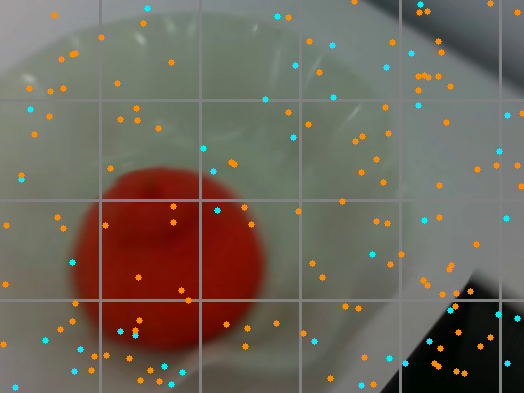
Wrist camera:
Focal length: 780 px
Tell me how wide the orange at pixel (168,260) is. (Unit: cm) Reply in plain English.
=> The orange at pixel (168,260) has a width of 8.3 centimetres.
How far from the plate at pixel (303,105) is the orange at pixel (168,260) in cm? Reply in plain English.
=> The straight-line distance between the orange at pixel (168,260) and the plate at pixel (303,105) is 12.5 centimetres.
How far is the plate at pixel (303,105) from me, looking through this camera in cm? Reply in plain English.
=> The estimated depth of the plate at pixel (303,105) from the camera is 42.2 centimetres.
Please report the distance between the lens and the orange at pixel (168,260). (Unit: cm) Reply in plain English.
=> In camera coordinates, the orange at pixel (168,260) has a depth of 32.8 centimetres.
